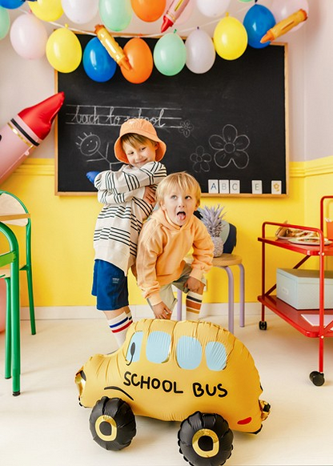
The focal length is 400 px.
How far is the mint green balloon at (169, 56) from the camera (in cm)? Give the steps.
Edges: (169, 32), (169, 76)
True size ≈ 24.3 cm
Size in the image = 76 - 32 = 44 px
Depth = focal length * true size / size in the image = 400 * 24.3 / 44 = 220.9 cm
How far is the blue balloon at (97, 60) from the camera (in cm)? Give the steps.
Edges: (85, 47), (109, 80)
True size ≈ 23.6 cm
Size in the image = sqrt((109 - 85)^2 + (80 - 47)^2) = 41 px
Depth = focal length * true size / size in the image = 400 * 23.6 / 41 = 230.2 cm
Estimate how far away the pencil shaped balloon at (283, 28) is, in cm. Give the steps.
Edges: (260, 41), (306, 12)
True size ≈ 30.6 cm
Size in the image = sqrt((306 - 260)^2 + (41 - 12)^2) = 54 px
Depth = focal length * true size / size in the image = 400 * 30.6 / 54 = 226.7 cm
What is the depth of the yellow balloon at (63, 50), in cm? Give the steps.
Edges: (63, 27), (63, 73)
True size ≈ 25.3 cm
Size in the image = 73 - 27 = 46 px
Depth = focal length * true size / size in the image = 400 * 25.3 / 46 = 220.0 cm
